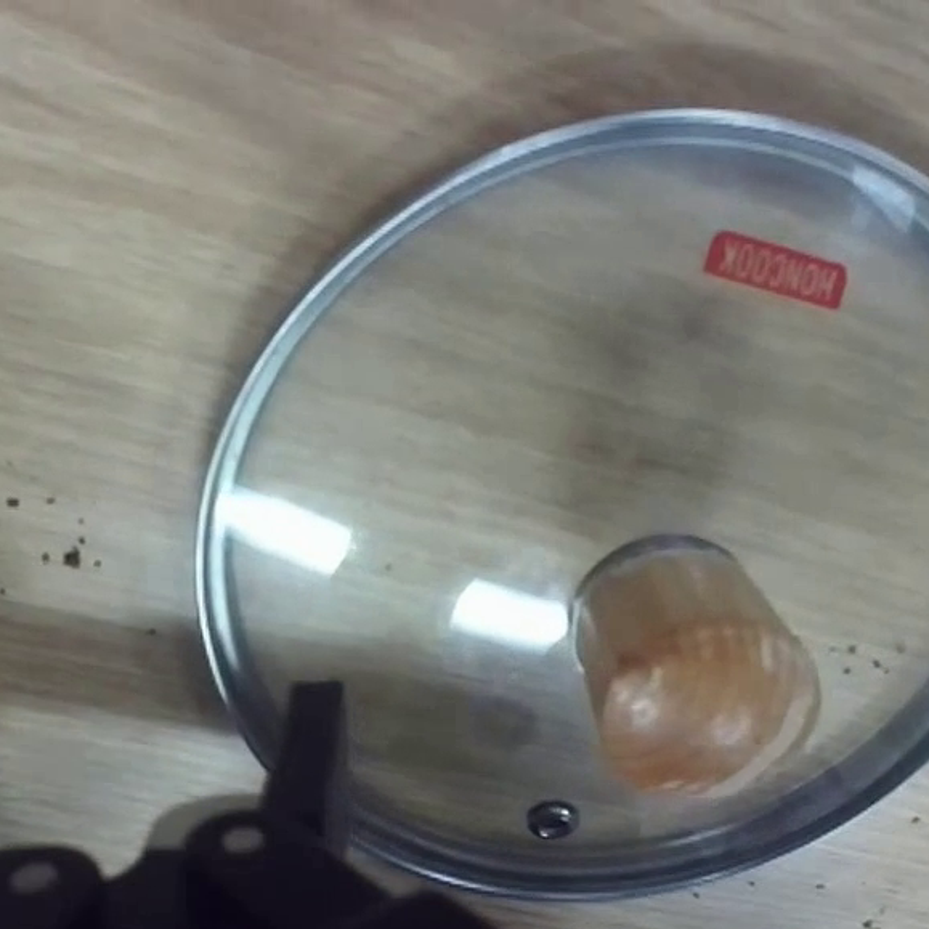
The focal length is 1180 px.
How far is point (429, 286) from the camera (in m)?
0.21
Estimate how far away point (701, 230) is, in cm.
20.8
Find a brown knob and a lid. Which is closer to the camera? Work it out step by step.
Brown knob: pixel (701, 679), depth ≈ 18.7 cm
Lid: pixel (637, 503), depth ≈ 23.3 cm
Depths: 18.7 < 23.3
Closer to the camera: brown knob
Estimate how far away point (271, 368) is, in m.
0.21
